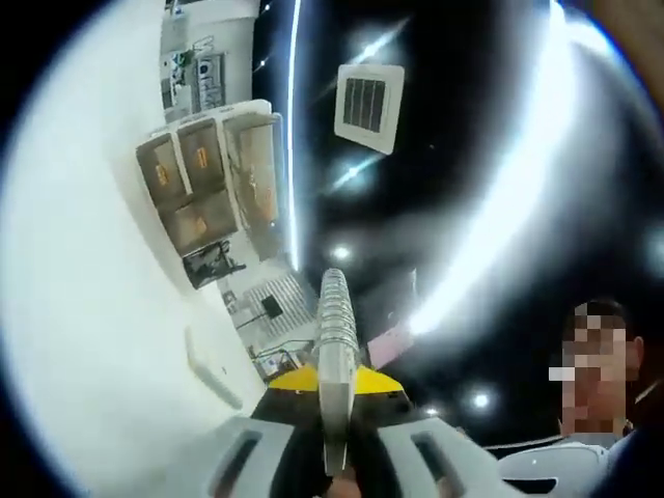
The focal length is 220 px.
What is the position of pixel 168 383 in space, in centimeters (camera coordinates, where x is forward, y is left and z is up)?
(11.5, 13.2, -9.4)

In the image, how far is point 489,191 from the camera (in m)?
1.697

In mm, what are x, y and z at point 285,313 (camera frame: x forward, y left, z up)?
(4725, 1125, -1132)

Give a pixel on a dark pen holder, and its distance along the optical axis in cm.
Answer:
(214, 265), 43.9 cm

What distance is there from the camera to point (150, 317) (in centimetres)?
14.2

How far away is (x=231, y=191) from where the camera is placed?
1.104 ft

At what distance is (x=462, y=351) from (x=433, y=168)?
2.554 meters

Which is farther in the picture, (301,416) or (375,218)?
(375,218)

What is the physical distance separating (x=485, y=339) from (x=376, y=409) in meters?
3.158

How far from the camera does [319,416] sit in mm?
65

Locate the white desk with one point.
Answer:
(93, 311)

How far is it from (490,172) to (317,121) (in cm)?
247.5

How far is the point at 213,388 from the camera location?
8.02 inches

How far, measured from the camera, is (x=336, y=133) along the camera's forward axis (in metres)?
2.305

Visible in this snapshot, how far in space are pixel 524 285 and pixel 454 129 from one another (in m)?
1.799

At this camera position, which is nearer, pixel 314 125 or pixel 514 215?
pixel 514 215

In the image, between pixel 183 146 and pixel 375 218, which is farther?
pixel 375 218

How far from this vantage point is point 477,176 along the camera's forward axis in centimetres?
172.3

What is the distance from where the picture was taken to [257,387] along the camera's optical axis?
1.751ft
